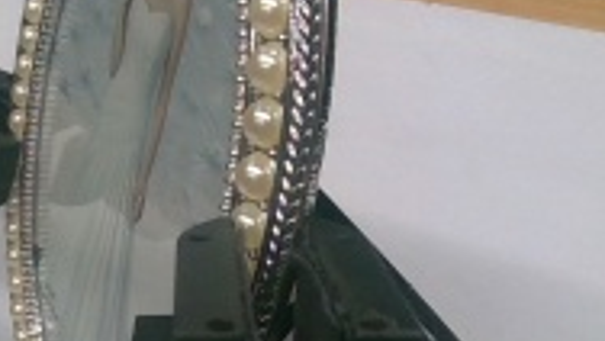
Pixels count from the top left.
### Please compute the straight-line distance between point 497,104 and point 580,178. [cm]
5.9 cm

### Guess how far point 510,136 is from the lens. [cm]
31.2 cm

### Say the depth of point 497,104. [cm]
33.3 cm

